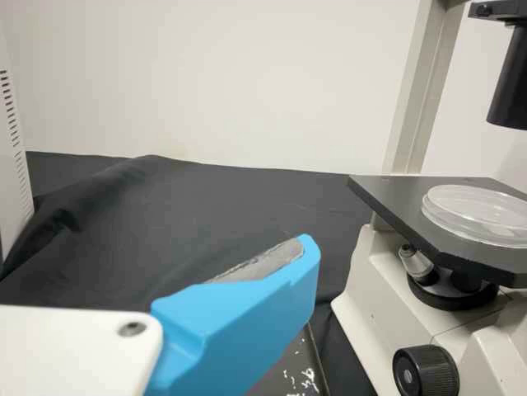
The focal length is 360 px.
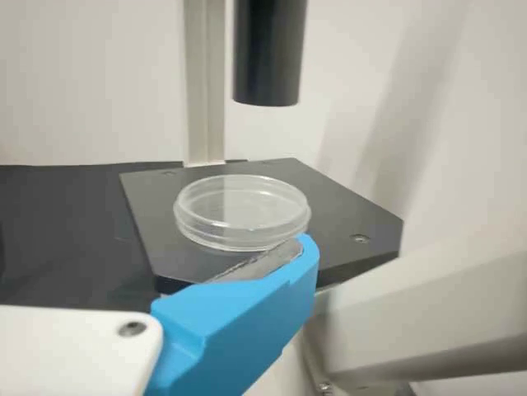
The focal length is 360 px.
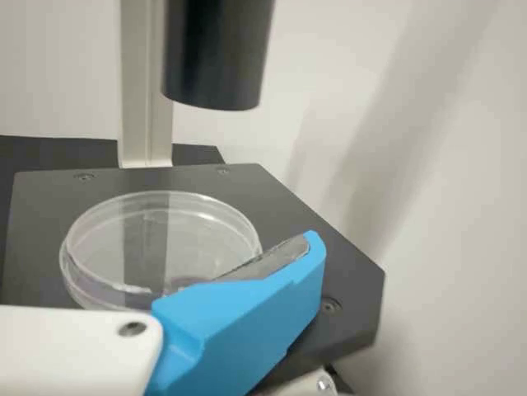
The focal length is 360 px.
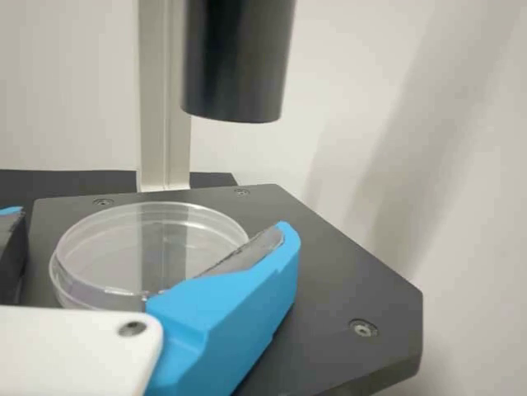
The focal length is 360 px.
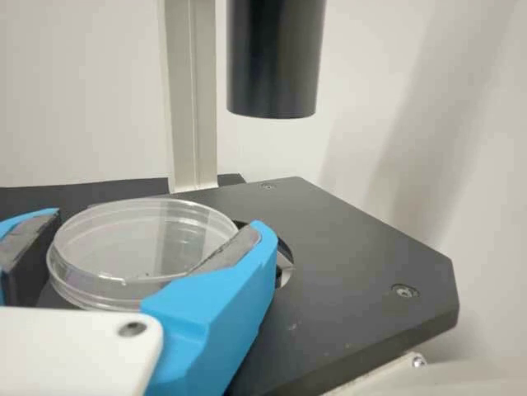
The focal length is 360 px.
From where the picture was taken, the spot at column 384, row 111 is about 0.403 m away.
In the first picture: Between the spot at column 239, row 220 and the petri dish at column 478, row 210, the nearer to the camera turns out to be the petri dish at column 478, row 210.
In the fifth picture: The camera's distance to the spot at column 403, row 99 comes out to 0.378 m.
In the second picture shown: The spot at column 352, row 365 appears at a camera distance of 0.153 m.
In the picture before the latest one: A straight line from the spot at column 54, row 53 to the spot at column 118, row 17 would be 0.138 m long.
